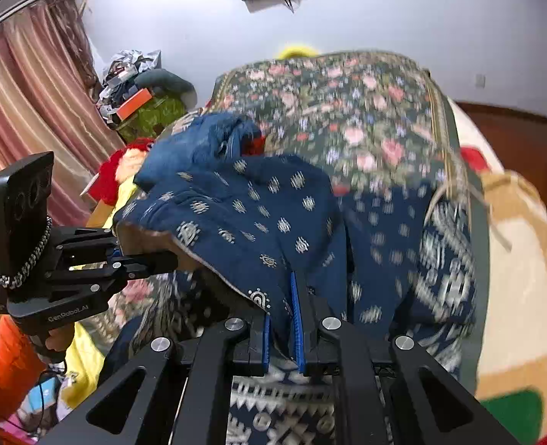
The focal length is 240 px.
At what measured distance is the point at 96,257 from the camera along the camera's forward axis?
160 mm

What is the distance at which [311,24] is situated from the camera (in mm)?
1027

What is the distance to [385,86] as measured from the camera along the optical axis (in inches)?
18.62

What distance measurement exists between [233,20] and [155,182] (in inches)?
54.70

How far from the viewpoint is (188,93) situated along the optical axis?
1639 mm

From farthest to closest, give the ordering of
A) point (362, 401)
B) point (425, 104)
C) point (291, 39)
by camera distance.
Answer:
1. point (291, 39)
2. point (425, 104)
3. point (362, 401)

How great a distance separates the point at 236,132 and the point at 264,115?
0.869 feet

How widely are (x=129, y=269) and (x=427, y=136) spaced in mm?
528

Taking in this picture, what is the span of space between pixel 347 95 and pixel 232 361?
23.02 inches

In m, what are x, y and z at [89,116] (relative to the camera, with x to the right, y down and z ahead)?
(-1.494, -0.842, 1.327)

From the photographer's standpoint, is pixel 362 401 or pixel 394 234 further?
pixel 394 234

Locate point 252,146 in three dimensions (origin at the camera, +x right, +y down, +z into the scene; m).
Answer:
(-0.043, -0.154, 0.458)

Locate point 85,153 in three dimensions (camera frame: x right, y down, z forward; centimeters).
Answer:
(-151.1, -54.6, 138.5)

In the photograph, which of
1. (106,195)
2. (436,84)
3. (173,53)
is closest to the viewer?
(436,84)

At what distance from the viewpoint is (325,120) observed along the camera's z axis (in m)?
0.420

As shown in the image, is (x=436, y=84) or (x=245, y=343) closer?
(x=245, y=343)

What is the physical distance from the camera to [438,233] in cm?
21.7

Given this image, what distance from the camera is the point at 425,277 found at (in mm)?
192

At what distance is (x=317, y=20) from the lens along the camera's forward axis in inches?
39.12

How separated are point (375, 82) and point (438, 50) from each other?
1.084 metres

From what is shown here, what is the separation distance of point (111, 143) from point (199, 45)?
3.405 ft

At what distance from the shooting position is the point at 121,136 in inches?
61.52

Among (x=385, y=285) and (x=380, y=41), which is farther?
(x=380, y=41)
